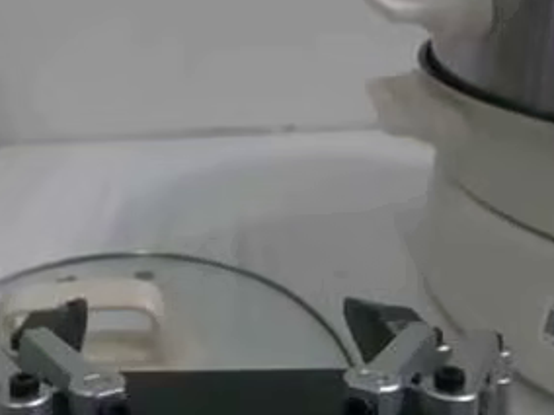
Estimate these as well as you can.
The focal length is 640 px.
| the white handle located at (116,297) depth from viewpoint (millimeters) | 306 |
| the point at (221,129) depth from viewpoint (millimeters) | 688 |
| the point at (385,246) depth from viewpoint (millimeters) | 486 |
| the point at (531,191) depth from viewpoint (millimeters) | 310 |
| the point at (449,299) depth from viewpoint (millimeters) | 384 |
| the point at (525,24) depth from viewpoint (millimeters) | 284 |
